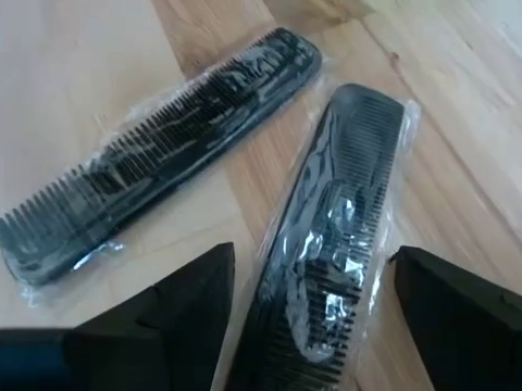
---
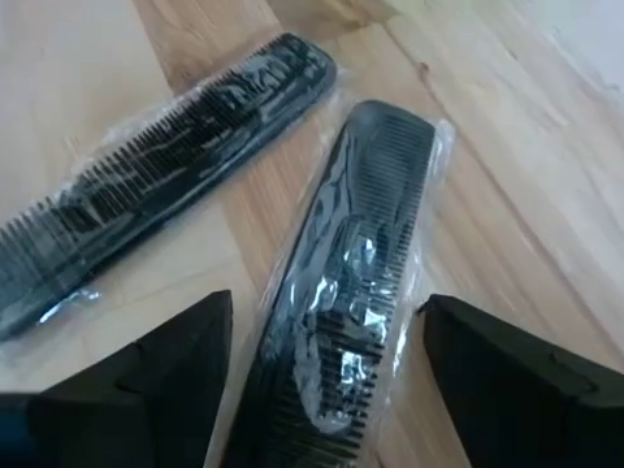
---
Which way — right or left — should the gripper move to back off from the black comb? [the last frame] Right.
